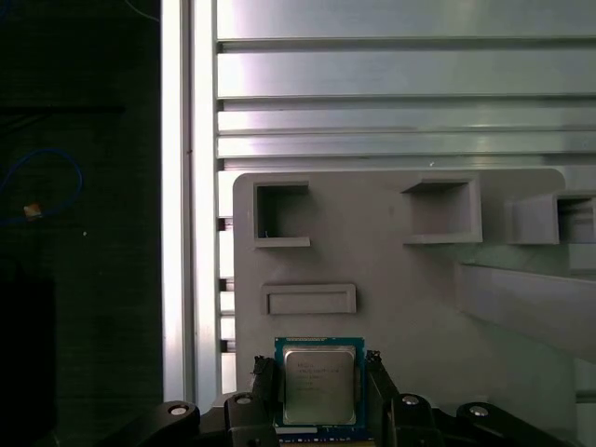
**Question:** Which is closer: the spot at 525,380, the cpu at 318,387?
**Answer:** the cpu at 318,387

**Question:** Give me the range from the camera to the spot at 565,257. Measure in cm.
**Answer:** around 23.9 centimetres

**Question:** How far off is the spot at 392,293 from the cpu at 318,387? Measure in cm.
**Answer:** around 10.4 centimetres

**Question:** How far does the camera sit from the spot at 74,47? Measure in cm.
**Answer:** around 110.2 centimetres

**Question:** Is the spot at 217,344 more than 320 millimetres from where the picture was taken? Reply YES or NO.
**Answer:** NO

